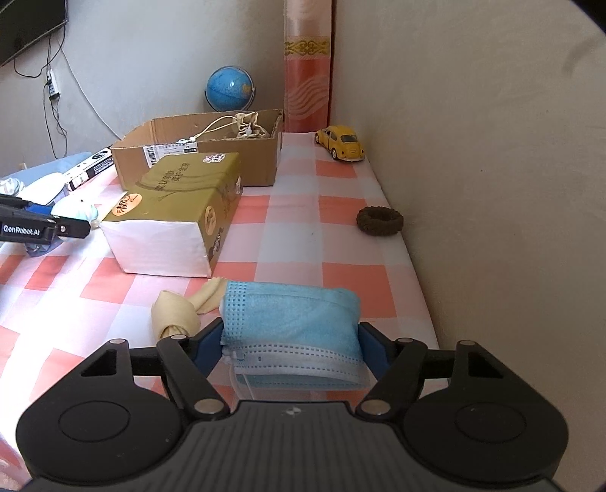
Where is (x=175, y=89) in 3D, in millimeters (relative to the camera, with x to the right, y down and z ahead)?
(-565, -814, 1089)

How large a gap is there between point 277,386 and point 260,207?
0.224m

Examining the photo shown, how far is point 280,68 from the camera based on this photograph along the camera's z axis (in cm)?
105.6

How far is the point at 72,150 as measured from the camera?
1215 millimetres

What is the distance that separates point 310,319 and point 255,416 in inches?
2.80

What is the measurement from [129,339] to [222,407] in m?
0.166

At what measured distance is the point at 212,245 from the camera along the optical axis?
8.76 inches

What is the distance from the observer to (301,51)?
0.684 meters

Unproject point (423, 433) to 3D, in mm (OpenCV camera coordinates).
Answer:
(26, 36, 45)

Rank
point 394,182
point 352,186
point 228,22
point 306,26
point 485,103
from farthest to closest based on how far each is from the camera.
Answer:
point 228,22 → point 306,26 → point 352,186 → point 394,182 → point 485,103

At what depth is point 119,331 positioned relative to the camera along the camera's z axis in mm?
185

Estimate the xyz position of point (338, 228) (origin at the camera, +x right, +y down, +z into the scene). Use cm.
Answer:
(4.4, -3.1, 27.9)

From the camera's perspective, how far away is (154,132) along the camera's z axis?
16.02 inches

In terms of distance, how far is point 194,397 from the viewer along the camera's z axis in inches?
2.30

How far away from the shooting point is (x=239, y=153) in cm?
30.7

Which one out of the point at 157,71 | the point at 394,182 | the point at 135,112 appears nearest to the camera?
the point at 394,182

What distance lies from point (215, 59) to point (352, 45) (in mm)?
845

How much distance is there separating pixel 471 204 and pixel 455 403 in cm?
15.3

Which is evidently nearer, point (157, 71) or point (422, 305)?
point (422, 305)

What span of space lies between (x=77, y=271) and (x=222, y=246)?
16.4 centimetres

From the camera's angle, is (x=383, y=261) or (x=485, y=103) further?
(x=383, y=261)

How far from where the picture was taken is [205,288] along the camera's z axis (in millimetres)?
196
